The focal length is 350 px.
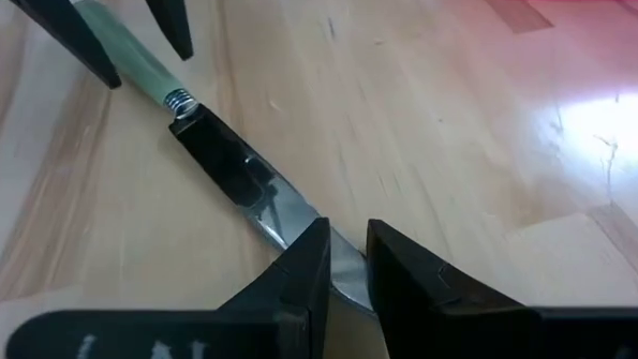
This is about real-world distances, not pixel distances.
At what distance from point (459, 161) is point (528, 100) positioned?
0.124ft

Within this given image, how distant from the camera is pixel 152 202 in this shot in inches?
4.14

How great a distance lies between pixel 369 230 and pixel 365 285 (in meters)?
0.017

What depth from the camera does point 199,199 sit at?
0.348ft

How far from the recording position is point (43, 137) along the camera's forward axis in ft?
0.383

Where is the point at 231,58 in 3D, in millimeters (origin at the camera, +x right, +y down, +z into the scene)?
(-34, -47, 134)

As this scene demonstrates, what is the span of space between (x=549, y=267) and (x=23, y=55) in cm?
20.0

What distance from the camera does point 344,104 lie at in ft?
0.393

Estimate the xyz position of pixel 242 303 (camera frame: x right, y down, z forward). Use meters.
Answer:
(-0.013, 0.021, 0.060)

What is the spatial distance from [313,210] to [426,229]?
31 mm

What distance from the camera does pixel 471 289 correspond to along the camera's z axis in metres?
0.065

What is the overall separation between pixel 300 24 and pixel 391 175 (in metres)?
0.080

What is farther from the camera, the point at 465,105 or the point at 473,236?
the point at 465,105

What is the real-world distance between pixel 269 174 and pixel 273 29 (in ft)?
0.231

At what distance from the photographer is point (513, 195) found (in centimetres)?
9.9

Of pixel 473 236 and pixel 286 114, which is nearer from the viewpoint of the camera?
pixel 473 236

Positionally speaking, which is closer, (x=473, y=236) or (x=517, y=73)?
(x=473, y=236)

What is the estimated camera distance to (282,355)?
0.034m

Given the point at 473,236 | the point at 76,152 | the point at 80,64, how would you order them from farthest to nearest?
the point at 80,64 → the point at 76,152 → the point at 473,236

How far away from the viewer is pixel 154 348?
0.033 metres

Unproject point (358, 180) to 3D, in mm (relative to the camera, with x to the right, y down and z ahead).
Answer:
(12, 0, 103)

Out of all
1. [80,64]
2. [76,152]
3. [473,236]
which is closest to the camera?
[473,236]

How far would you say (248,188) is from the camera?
0.339ft
